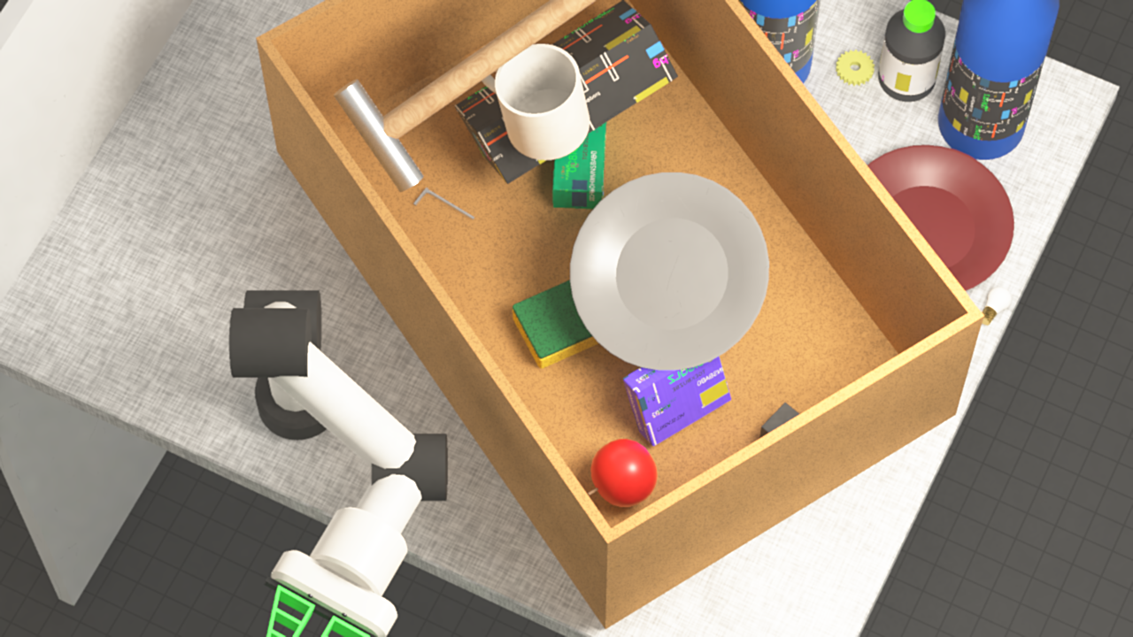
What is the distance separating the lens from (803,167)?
287.5 centimetres

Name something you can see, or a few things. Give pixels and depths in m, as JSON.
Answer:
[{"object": "gear", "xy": [852, 74], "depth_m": 3.037}, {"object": "hex key", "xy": [443, 201], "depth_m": 2.978}]

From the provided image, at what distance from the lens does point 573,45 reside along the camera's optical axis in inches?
116.36

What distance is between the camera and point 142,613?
11.607ft

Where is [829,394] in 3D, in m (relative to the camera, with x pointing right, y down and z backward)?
(0.252, 0.072, -2.891)

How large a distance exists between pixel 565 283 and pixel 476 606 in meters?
0.74

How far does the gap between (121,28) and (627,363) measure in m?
0.59

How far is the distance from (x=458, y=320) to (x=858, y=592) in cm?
46.2

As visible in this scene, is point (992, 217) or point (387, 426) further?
point (992, 217)

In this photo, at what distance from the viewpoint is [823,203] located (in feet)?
9.44

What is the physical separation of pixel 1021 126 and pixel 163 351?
867 millimetres

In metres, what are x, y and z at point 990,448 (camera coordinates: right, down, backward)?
(0.509, 0.156, -3.625)

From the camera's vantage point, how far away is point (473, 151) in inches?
118.32

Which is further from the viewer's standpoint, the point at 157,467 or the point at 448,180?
the point at 157,467

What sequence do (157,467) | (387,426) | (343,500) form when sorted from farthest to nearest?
(157,467), (343,500), (387,426)

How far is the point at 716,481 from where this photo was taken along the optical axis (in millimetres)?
2628

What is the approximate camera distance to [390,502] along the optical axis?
8.744 ft

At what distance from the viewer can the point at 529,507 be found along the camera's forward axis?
280.9 centimetres
